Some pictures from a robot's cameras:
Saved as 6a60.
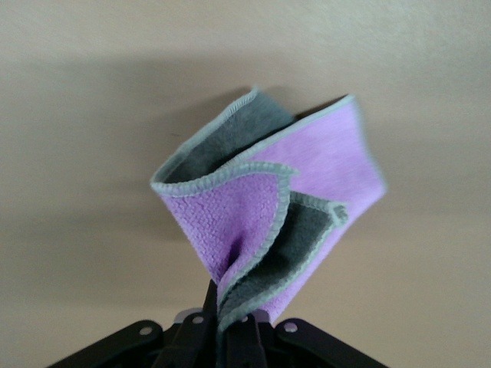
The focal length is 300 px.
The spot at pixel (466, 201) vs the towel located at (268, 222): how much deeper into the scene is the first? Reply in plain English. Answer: How much farther the spot at pixel (466, 201) is than the towel located at (268, 222) from the camera: 141 millimeters.
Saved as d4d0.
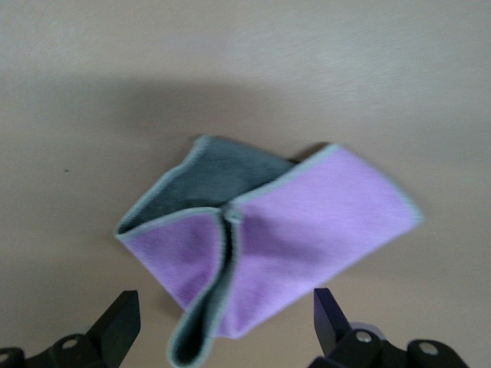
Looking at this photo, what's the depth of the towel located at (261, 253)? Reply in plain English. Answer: Measured from the camera, the towel located at (261, 253) is 210 millimeters away.
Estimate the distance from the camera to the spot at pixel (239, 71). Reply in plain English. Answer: The camera is separated from the spot at pixel (239, 71) by 184 millimeters.
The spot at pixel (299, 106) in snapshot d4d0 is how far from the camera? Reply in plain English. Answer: The image puts the spot at pixel (299, 106) in snapshot d4d0 at a depth of 189 millimeters.
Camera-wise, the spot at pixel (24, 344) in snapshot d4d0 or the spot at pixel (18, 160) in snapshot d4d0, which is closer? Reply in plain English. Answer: Between the spot at pixel (24, 344) in snapshot d4d0 and the spot at pixel (18, 160) in snapshot d4d0, the one that comes first in depth is the spot at pixel (18, 160) in snapshot d4d0.
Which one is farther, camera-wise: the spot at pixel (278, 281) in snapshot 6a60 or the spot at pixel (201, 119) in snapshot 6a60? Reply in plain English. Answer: As for the spot at pixel (278, 281) in snapshot 6a60 and the spot at pixel (201, 119) in snapshot 6a60, the farther away is the spot at pixel (201, 119) in snapshot 6a60.
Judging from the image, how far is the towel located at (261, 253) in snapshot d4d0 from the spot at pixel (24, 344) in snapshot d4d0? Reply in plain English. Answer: From the towel located at (261, 253) in snapshot d4d0 to the spot at pixel (24, 344) in snapshot d4d0 it is 237 millimeters.
